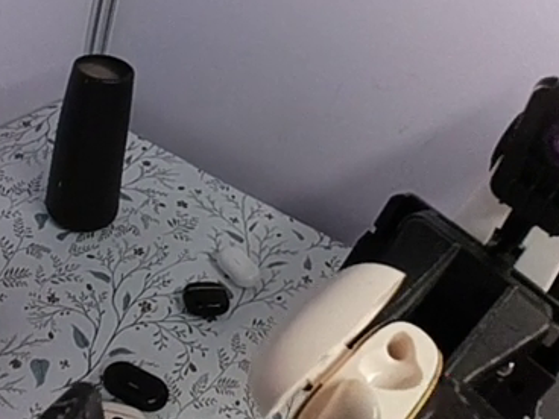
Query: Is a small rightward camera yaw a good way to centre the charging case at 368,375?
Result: yes
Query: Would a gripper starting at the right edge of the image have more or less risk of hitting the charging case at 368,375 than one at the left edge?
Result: more
